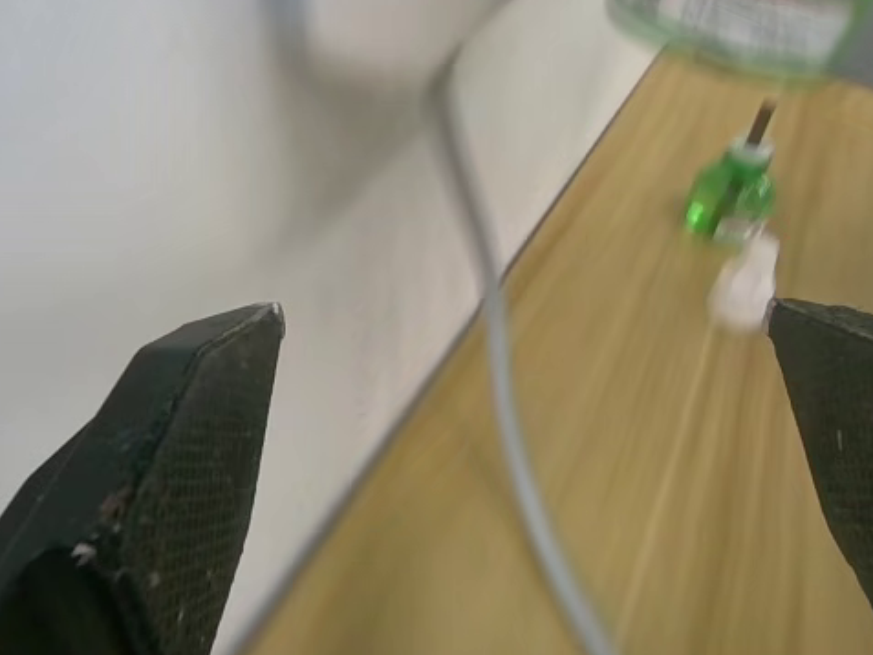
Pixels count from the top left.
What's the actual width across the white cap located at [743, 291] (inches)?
0.9 inches
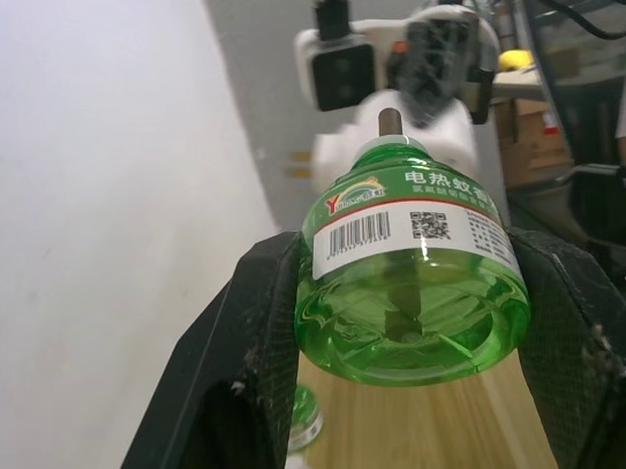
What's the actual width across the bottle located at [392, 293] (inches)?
1.8 inches
